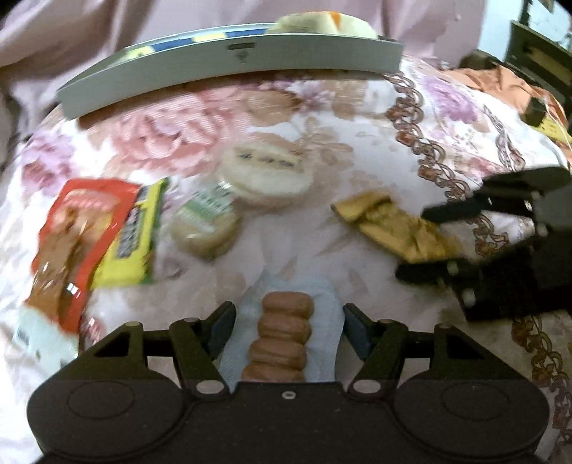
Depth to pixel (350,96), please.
0.244 meters.
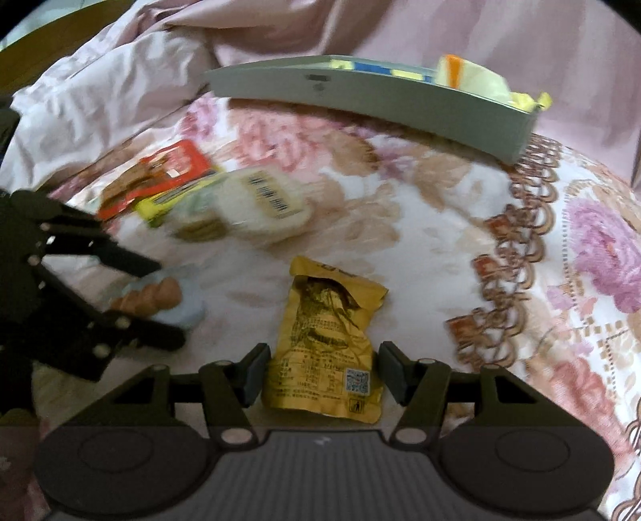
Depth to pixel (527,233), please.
0.168 meters.
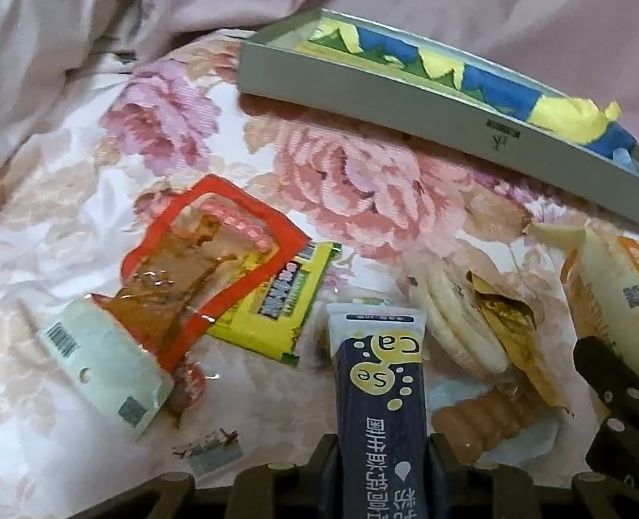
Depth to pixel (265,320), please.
0.261 meters.
